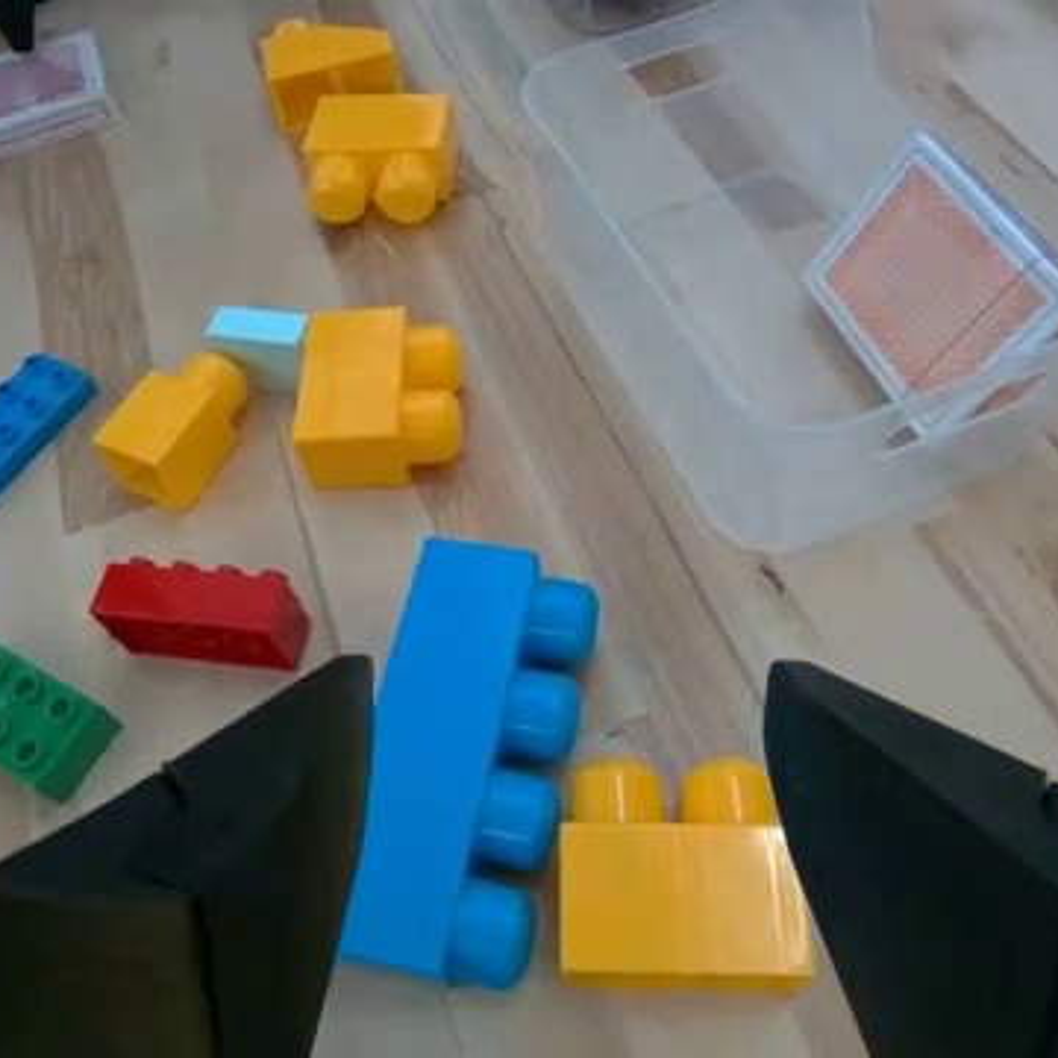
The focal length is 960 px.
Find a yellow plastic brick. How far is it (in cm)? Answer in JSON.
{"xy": [680, 891], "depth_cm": 24.8}
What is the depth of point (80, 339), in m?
0.421
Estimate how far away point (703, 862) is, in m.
0.251
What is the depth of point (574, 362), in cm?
38.4
